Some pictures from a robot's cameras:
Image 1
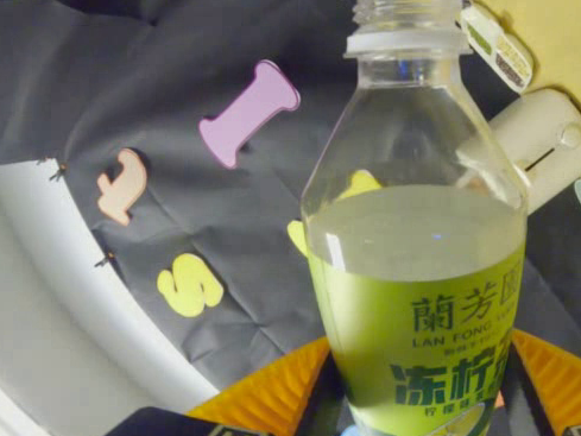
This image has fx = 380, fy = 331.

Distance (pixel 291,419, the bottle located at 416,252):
6.3 cm
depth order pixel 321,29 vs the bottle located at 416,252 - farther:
pixel 321,29
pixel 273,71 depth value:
83.9 cm
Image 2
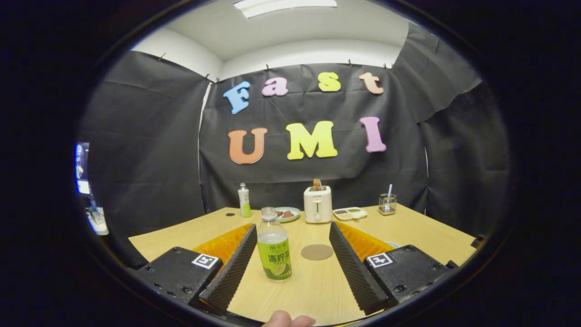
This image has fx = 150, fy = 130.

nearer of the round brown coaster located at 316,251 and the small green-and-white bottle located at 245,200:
the round brown coaster
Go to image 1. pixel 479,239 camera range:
7.3 cm
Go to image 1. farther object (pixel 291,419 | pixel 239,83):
pixel 239,83
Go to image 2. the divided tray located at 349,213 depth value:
64.5 cm
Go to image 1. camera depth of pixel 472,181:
7.5 cm
